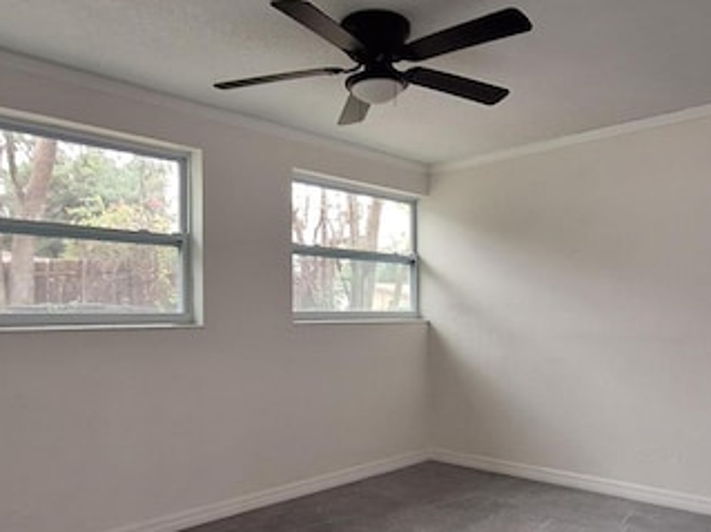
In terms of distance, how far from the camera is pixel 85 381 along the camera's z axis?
3189mm

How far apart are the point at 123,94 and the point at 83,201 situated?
2.08 ft

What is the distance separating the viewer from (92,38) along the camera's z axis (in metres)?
2.91

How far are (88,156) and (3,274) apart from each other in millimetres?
798

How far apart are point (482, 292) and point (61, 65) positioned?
3.22m

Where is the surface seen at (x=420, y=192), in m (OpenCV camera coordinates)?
(0.57, -0.61, 5.13)

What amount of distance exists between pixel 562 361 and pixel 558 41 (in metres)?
2.34

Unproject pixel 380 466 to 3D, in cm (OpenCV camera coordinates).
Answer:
(20, 159, 457)

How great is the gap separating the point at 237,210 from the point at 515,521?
8.52 ft

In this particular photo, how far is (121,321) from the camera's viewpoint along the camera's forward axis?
3.45 metres

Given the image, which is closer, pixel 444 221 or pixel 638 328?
pixel 638 328

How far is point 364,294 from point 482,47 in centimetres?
241

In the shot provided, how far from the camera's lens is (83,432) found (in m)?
3.15

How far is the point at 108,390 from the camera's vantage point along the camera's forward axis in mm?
3262

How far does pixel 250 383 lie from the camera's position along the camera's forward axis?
386 cm

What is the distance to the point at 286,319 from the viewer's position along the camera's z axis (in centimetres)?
409

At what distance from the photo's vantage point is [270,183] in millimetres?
4091

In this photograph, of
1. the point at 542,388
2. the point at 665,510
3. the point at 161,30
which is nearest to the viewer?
the point at 161,30

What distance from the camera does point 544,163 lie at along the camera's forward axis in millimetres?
4461

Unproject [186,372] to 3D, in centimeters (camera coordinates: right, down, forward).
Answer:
(-100, 65, 357)

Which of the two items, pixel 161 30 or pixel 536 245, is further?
pixel 536 245

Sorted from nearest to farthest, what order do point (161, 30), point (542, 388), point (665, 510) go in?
point (161, 30), point (665, 510), point (542, 388)

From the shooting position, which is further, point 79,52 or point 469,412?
point 469,412
